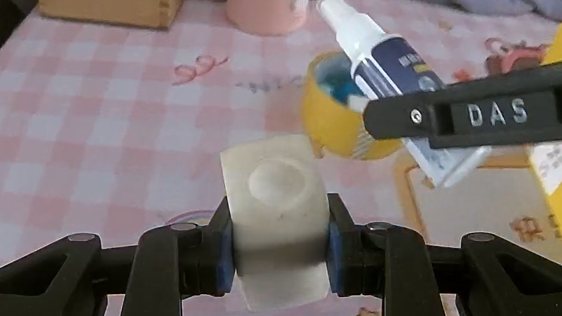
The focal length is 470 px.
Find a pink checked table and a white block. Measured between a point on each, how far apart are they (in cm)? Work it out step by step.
Pink checked table: at (82, 112), depth ~ 35.0 cm
White block: at (276, 211), depth ~ 12.0 cm
Gap in the image plane ~ 16.1 cm
Depth gap = 35.0 - 12.0 = 23.0 cm
Straight-line distance = sqrt(gap in the image plane**2 + depth gap**2) = sqrt(16.1**2 + 23.0**2) = 28.1 cm
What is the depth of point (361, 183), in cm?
33.7
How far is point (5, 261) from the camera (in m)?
0.236
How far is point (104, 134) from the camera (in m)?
0.336
